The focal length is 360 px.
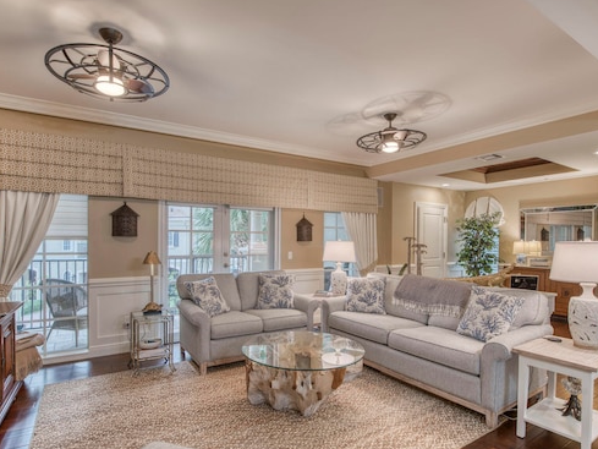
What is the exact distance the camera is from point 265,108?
385 cm

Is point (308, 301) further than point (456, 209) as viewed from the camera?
No

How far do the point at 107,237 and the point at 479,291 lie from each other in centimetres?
394

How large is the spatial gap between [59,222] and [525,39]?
453 cm

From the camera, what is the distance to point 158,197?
4236 millimetres

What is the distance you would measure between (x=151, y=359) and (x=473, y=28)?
4002 millimetres

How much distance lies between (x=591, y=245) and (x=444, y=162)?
278 centimetres

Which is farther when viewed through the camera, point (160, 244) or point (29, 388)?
point (160, 244)

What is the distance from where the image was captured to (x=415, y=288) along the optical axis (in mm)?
3859

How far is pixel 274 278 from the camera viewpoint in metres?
4.39

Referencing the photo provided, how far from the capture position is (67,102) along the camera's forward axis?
3.63 metres

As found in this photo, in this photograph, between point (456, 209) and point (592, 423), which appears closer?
point (592, 423)

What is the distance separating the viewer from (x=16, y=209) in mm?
3453

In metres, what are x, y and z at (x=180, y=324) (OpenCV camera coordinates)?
(-1.41, 1.19, 4.10)

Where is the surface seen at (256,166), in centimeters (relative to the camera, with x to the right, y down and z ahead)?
(-62, -80, 504)

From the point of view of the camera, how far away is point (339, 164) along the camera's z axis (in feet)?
19.9

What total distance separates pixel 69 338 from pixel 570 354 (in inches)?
183

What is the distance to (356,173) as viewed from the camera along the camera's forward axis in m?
6.26

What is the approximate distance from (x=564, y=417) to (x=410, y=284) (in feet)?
5.53

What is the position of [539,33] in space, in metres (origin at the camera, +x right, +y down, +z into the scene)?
(1.58, -1.25, 2.50)

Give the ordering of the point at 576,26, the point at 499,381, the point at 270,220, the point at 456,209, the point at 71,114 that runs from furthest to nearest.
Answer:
the point at 456,209
the point at 270,220
the point at 71,114
the point at 499,381
the point at 576,26

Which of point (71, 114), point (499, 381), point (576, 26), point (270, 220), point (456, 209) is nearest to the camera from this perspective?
point (576, 26)

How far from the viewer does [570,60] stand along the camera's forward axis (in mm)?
2885
